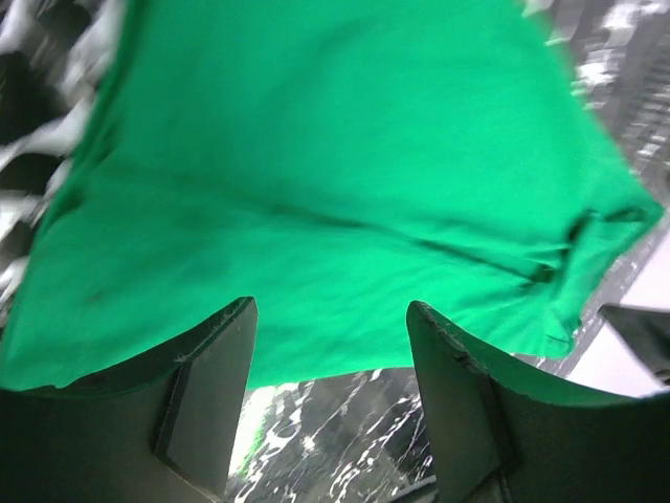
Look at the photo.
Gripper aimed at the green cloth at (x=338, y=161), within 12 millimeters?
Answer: Nope.
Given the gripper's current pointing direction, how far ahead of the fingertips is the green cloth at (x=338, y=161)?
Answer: ~5.6 centimeters.
